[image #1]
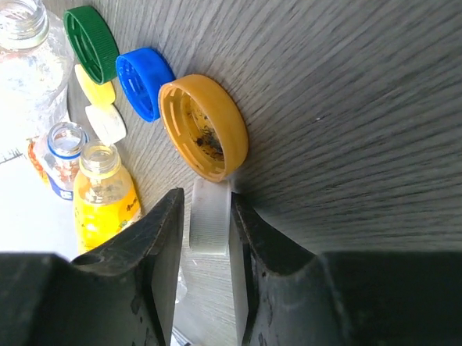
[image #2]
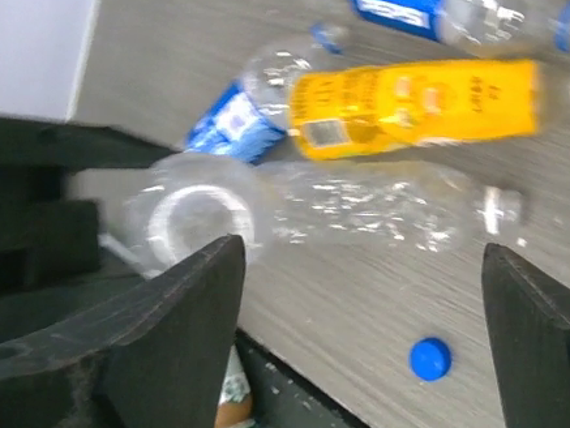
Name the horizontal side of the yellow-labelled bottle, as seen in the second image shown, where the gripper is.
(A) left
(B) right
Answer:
(A) left
